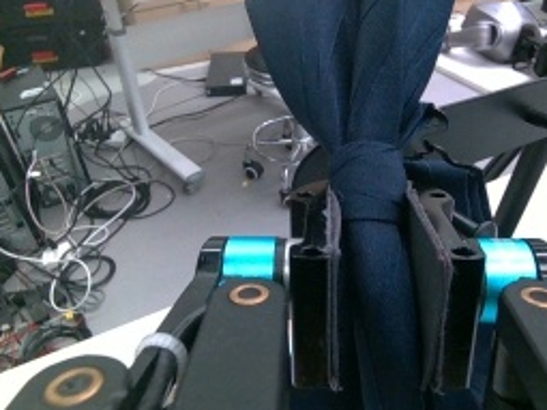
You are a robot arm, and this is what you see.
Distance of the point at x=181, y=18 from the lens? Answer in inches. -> 67.6 in
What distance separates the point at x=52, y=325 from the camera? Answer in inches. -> 45.3 in
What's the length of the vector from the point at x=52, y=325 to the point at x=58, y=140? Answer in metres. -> 0.558 m
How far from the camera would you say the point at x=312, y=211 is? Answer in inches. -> 3.7 in
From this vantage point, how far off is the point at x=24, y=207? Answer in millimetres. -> 1306 mm
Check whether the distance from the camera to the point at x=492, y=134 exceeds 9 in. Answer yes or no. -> no
